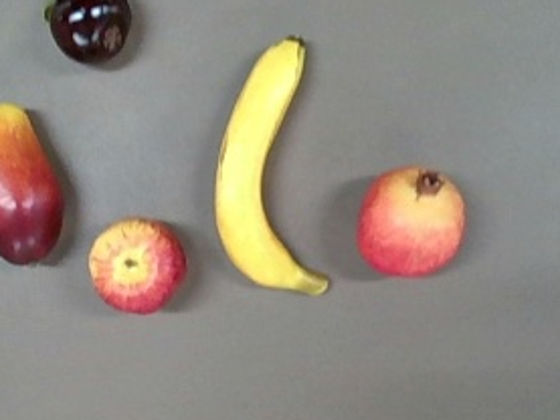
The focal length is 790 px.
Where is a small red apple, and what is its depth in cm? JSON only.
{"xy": [415, 208], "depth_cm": 53.5}
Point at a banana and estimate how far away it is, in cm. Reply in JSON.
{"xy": [253, 245], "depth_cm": 58.5}
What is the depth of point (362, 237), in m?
0.560
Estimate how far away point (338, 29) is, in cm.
59.3
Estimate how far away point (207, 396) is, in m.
0.641
